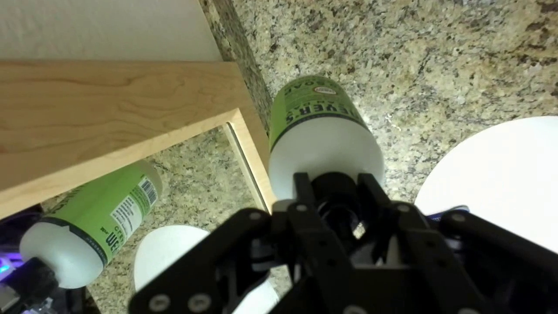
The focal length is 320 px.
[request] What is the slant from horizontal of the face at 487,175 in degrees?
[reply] 0 deg
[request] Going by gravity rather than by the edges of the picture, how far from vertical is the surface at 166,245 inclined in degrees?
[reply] 88 deg
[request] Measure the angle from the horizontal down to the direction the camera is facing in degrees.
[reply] 68 deg
